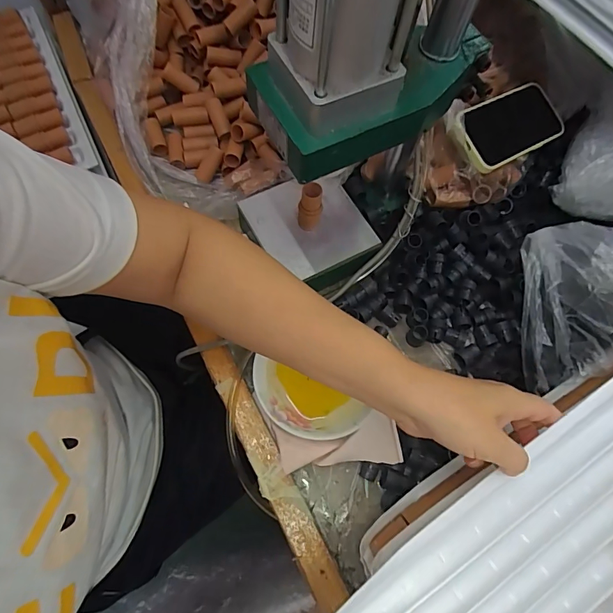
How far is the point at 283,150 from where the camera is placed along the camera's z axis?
0.312 meters

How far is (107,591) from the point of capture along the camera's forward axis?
18.24 inches

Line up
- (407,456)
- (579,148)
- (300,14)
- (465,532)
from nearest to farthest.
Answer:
(300,14)
(465,532)
(407,456)
(579,148)

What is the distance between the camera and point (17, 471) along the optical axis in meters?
0.226

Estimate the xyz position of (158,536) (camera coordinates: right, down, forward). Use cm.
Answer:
(-18.0, 27.9, 50.3)

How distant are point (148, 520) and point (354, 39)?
53.6cm

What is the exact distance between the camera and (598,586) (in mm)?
325

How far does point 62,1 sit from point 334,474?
0.727 metres

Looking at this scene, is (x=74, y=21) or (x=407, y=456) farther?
(x=74, y=21)

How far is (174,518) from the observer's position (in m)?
0.511

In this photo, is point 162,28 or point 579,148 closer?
point 579,148

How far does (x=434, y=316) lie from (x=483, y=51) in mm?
256

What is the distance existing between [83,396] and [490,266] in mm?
421

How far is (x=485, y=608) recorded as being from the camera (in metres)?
0.308

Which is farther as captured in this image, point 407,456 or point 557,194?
point 557,194

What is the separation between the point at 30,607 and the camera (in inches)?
8.53

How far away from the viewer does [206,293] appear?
30.3 cm

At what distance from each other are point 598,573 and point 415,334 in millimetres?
252

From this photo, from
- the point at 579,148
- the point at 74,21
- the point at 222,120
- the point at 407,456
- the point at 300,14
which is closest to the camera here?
the point at 300,14

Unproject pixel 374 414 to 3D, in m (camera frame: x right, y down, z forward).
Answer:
(0.067, 0.107, 0.410)

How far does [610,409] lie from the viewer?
1.134 ft

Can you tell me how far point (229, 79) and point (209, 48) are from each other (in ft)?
0.168

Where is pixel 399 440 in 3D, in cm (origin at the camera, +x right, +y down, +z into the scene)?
(9.3, 13.4, 41.4)
